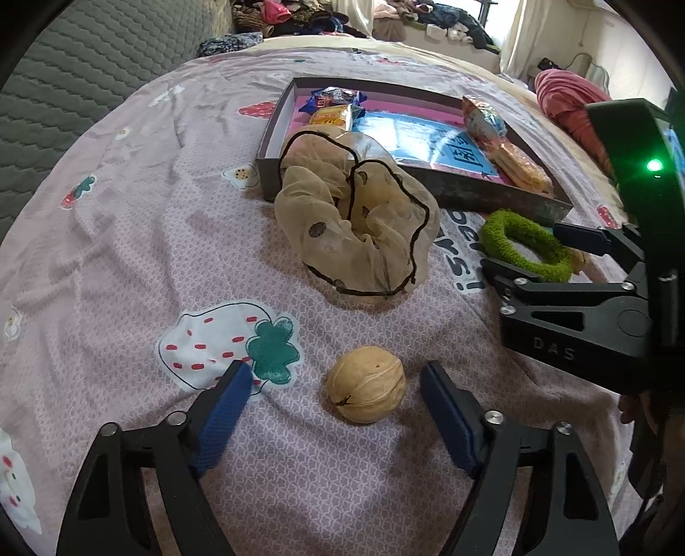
Input: The spot at column 198, row 318 closer than 6.3 inches to the lens?
Output: Yep
Input: What's the camera depth reading for the spot at column 469, row 290? (Unit: inches) Round it.
Output: 6 inches
Input: Report the depth value at the spot at column 165, row 114. (Unit: inches) Round it.
Output: 10 inches
Input: Checking: how far is the spot at column 192, row 110 from my camera right now? (Unit: inches) Round it.
Output: 10 inches
Input: Is it the spot at column 184, row 424 or the spot at column 527, row 346 that's farther from the camera?
Output: The spot at column 527, row 346
Input: Guess how far the spot at column 254, row 146 is from the lens. (Unit: inches) Round it.
Output: 9 inches
Input: Estimate, in the real 3D scene, the distance from the spot at column 165, row 114 to the spot at column 198, row 318. (Unit: inches) Round it.
Output: 14 inches
